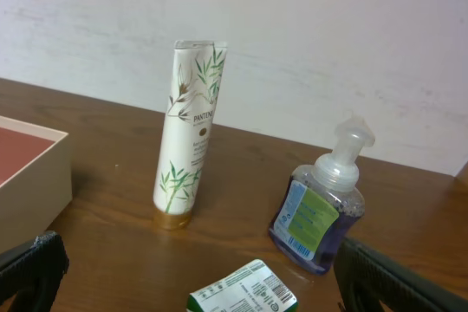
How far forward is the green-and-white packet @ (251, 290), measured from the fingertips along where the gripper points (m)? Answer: I'd say 0.106 m.
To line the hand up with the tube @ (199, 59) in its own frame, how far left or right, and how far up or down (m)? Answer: You'd move 0.002 m right and 0.044 m up.
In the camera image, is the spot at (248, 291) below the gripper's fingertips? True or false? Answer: True.
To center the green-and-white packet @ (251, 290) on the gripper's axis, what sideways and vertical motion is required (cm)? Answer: It's 4.9 cm right and 14.4 cm down.
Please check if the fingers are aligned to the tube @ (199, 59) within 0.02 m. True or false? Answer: false
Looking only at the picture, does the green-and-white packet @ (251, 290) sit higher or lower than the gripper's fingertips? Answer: In the picture, the green-and-white packet @ (251, 290) appears lower than the gripper's fingertips.
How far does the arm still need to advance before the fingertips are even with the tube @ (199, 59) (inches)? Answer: 7.6 in ahead.
